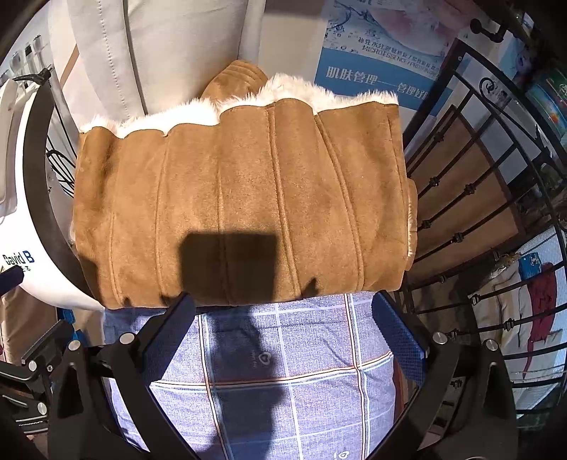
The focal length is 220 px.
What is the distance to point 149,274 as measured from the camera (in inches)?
9.12

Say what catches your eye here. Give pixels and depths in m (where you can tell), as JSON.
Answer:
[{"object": "tan suede coat", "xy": [241, 212], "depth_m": 0.242}, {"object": "blue plaid cloth", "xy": [291, 382], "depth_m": 0.384}, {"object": "black iron railing", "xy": [471, 191]}]

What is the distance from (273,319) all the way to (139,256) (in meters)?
0.308

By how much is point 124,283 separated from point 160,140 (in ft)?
0.658

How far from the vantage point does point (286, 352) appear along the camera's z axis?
0.413 meters

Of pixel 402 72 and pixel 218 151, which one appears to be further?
pixel 402 72

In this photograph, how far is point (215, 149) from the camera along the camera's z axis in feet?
0.812

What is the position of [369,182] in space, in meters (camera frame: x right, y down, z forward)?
(0.111, -0.063, 0.257)

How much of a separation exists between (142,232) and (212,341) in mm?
294

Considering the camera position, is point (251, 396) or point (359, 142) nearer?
point (359, 142)

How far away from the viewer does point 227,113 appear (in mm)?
240

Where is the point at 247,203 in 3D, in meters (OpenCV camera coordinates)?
(-0.038, -0.032, 0.241)

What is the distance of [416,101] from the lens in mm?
648

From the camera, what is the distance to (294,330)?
1.421ft

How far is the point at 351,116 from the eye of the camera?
0.248 metres

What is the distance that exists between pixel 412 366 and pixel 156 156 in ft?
1.069

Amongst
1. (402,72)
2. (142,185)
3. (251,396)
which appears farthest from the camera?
(402,72)

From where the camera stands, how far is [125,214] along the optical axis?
9.06 inches
